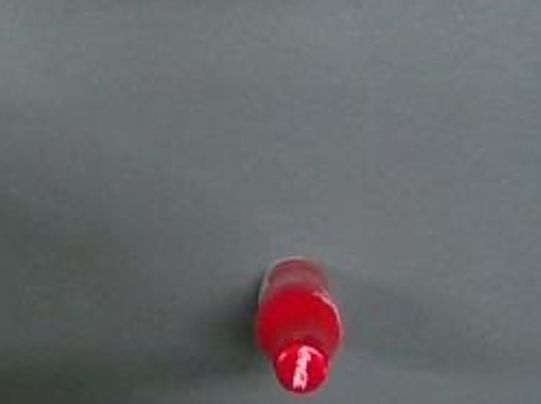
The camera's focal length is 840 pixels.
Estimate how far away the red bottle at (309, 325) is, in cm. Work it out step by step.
Actual span ≈ 4.8 cm
Edges: (257, 325), (340, 325)
Span in the image = 340 - 257 = 83 px
Depth = focal length · actual span / span in the image = 840 · 4.8 / 83 = 48.6 cm
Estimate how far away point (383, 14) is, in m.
0.601
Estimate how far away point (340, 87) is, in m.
0.605
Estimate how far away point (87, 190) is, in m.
0.615
